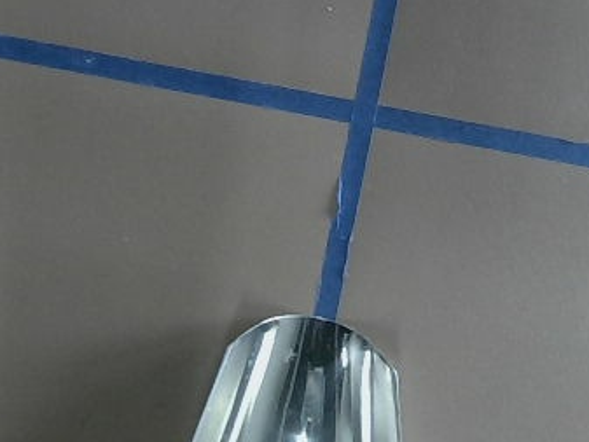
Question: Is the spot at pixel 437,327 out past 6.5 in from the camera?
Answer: yep

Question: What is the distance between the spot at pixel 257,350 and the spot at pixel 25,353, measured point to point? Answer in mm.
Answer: 100

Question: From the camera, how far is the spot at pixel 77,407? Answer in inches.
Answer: 13.7

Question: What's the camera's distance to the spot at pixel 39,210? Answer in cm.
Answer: 34.7

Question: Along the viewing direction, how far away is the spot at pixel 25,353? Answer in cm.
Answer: 34.9

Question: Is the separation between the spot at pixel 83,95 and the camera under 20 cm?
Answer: nope

